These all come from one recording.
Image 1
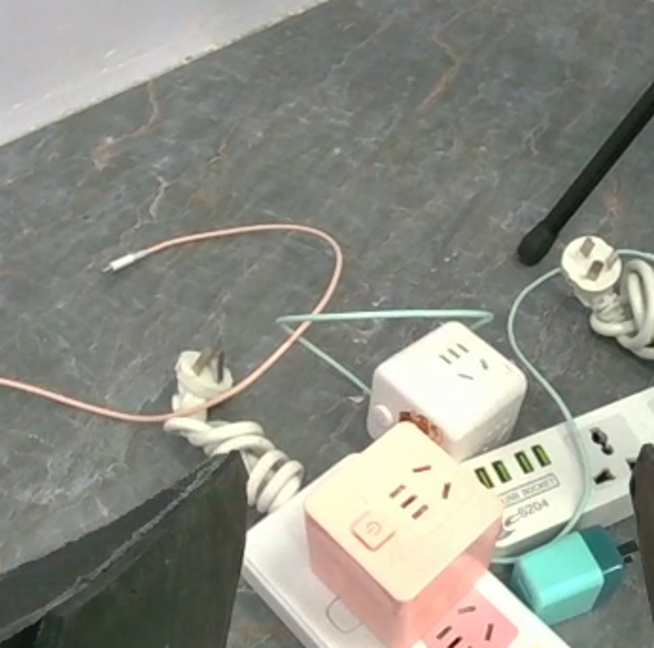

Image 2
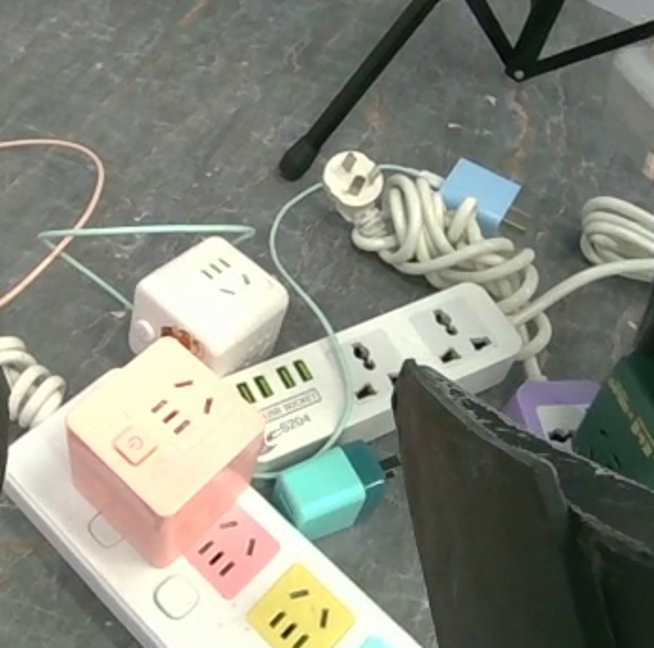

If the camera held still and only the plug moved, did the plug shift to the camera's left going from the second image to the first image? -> No
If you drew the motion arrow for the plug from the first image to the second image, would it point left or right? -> Left
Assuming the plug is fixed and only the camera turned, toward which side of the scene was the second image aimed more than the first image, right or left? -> Right
